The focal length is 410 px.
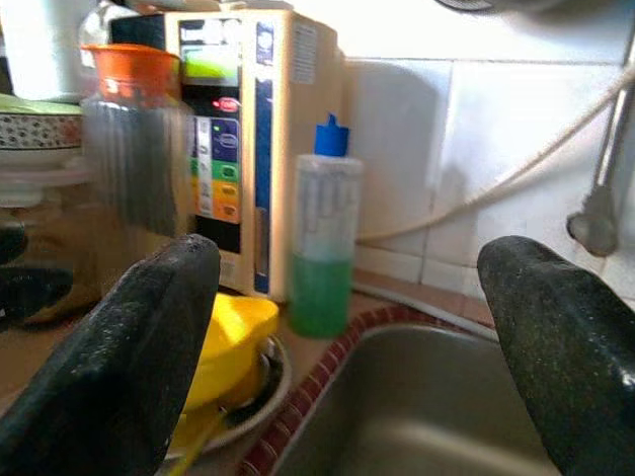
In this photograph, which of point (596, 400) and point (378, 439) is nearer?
point (596, 400)

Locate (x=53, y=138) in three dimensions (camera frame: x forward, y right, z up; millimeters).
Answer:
(358, -234, 88)

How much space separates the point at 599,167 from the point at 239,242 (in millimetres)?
367

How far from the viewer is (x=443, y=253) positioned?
1.690ft

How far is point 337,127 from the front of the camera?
353 millimetres

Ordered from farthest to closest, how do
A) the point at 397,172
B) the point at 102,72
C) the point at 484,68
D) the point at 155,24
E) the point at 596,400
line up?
the point at 397,172 > the point at 484,68 > the point at 155,24 > the point at 102,72 > the point at 596,400

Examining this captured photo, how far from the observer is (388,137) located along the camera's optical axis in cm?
50.8

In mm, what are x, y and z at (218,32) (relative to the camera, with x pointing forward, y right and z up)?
(363, -89, 184)

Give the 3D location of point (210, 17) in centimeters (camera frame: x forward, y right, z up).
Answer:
(36.5, -9.7, 20.0)

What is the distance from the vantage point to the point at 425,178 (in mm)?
501

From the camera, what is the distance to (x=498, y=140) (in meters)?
0.457

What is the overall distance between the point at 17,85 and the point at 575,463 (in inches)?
25.94

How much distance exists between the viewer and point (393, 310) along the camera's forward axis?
0.471 m

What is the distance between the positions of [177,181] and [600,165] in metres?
0.418

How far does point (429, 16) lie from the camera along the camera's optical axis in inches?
18.07

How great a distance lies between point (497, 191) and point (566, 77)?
0.133 metres

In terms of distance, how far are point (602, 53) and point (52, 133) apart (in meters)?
0.525

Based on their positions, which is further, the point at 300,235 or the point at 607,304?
the point at 300,235

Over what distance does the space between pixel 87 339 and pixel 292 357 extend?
320 mm

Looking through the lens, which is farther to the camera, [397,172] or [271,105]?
[397,172]

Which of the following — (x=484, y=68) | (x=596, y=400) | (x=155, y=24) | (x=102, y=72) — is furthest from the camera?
(x=484, y=68)

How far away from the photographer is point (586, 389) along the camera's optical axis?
0.209ft

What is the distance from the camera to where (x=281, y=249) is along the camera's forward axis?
1.301ft
